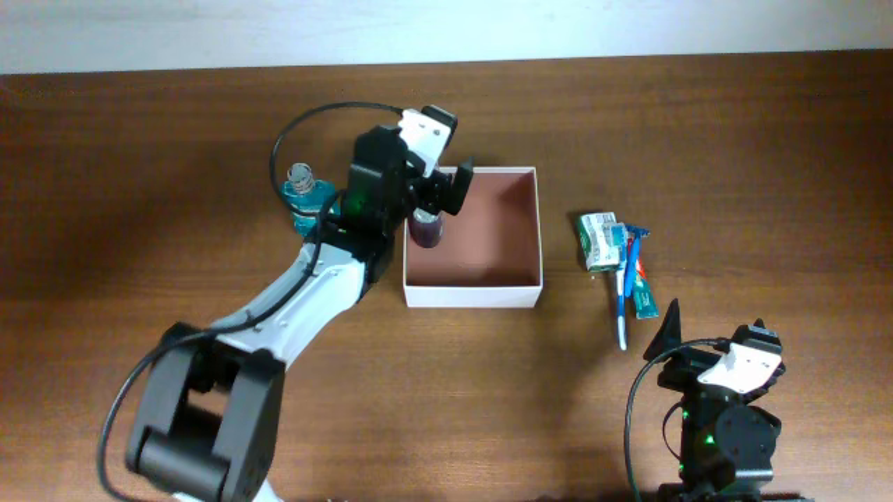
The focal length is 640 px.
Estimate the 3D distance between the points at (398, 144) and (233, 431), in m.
0.34
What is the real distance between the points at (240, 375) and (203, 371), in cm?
6.4
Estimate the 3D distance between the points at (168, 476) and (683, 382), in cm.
54.3
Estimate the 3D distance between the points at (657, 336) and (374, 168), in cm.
39.6
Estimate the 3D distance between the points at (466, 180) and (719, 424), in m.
0.39
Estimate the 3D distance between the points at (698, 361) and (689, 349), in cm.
1.6
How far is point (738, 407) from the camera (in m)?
0.61
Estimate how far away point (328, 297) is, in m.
0.57
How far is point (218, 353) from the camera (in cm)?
48.2
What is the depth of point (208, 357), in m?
0.49
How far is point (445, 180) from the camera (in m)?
0.76
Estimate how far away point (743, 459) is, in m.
0.58
